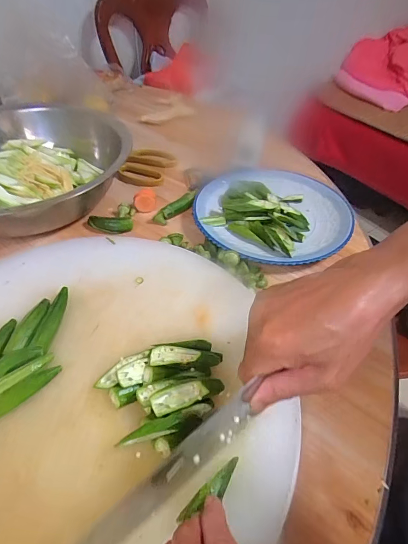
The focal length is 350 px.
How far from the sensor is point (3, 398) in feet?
1.029

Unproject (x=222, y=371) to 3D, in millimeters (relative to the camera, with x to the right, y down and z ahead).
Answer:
(19, 98, 348)

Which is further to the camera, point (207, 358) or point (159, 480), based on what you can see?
point (207, 358)

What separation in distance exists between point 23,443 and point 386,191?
5.473 feet

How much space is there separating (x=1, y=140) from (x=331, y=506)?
699mm

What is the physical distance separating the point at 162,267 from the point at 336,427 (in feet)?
0.854

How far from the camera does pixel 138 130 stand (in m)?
0.803

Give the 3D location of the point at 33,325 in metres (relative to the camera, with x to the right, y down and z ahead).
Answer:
(-0.173, 0.055, 0.360)

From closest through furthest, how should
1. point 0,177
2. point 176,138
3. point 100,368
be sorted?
point 100,368 → point 0,177 → point 176,138

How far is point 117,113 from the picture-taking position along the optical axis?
30.80 inches

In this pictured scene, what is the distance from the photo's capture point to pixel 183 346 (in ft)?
1.139

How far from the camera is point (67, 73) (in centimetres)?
67.0

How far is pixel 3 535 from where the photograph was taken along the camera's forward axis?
0.253m

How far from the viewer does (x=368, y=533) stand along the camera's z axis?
28.7 centimetres

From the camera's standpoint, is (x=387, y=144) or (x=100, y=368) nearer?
(x=100, y=368)

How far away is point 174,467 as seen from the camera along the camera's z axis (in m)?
0.292

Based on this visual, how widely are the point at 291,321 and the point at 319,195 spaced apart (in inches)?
15.28

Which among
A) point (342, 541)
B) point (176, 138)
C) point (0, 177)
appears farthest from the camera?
point (176, 138)

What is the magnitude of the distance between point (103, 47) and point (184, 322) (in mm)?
988

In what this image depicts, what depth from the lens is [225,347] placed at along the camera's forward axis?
371 millimetres

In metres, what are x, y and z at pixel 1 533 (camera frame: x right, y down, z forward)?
(-0.143, 0.185, 0.254)

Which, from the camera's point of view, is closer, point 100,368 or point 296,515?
point 296,515

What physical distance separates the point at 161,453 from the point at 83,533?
0.245ft
